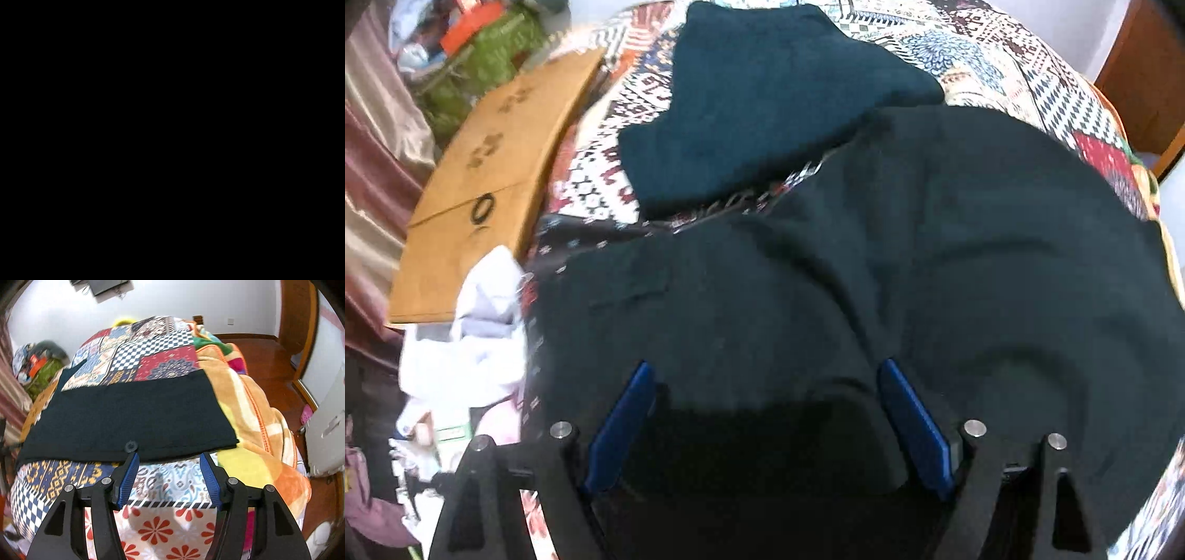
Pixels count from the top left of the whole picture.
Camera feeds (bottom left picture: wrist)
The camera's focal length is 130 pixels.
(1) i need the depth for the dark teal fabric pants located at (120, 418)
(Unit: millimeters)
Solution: Approximately 218mm.
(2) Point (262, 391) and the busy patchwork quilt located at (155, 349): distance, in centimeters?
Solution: Approximately 32.5cm.
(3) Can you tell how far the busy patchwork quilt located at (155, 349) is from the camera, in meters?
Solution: Approximately 0.369m.
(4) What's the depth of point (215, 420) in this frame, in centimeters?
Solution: Approximately 20.9cm.
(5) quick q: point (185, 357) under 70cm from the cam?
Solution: Yes.
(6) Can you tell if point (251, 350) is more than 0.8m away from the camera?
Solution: Yes.
